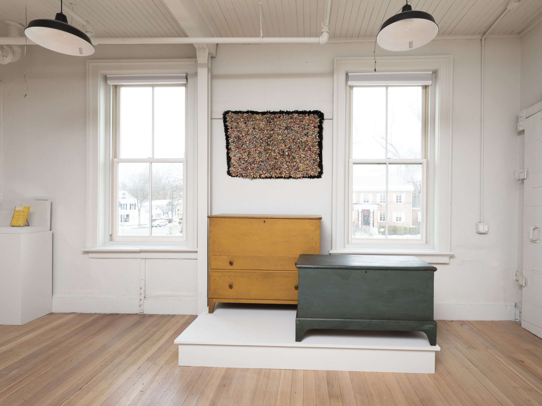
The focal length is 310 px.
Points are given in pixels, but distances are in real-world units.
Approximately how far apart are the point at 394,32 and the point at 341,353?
228cm

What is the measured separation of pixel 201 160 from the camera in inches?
131

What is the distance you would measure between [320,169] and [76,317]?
124 inches

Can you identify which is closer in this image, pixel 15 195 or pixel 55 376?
pixel 55 376

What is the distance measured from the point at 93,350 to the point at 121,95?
2.79m

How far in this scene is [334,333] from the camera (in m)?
2.51

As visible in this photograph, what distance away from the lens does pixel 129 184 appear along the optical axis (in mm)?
3680

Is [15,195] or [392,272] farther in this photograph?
[15,195]

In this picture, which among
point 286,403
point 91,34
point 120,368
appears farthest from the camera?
point 91,34

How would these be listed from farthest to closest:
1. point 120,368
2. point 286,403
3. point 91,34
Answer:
1. point 91,34
2. point 120,368
3. point 286,403

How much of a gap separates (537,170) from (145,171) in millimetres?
4128

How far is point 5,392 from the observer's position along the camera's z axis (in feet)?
6.61

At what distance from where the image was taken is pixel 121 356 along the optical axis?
8.21 ft

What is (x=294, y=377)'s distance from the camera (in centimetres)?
220

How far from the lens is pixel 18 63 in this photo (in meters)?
3.59

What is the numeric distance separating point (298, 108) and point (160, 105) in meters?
1.65

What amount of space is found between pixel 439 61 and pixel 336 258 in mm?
2493

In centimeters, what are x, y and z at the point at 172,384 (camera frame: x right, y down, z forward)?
(-68, 125, 211)

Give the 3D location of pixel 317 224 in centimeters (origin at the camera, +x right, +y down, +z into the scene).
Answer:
(44, 20, 285)

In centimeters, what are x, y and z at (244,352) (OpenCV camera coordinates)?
(-20, 115, 235)

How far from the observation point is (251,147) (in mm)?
3436

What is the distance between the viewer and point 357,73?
336cm
